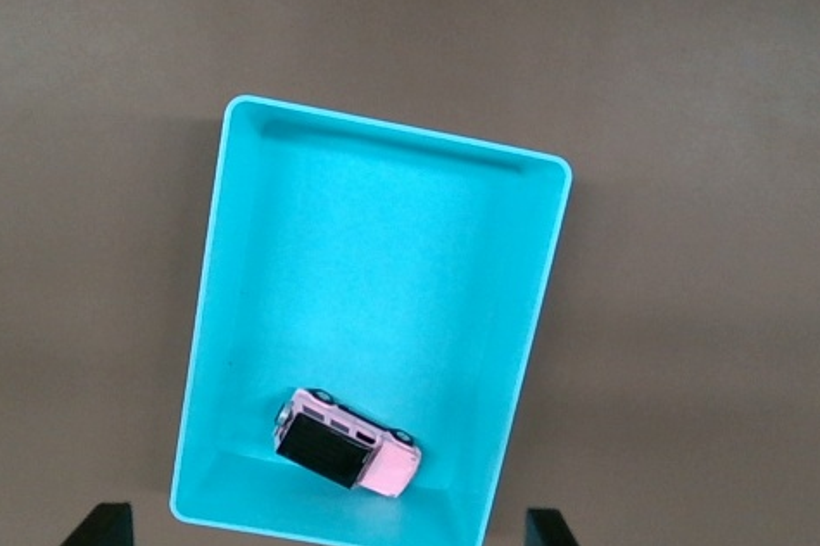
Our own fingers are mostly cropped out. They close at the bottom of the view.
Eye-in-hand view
How should I move, left or right, to get my gripper in line with the bin at pixel (470, 363)?
A: left B: right
-> B: right
Along the approach axis, how far is the jeep at pixel (346, 446) ahead of the jaws?
A: 567 mm B: 891 mm C: 361 mm
-> C: 361 mm
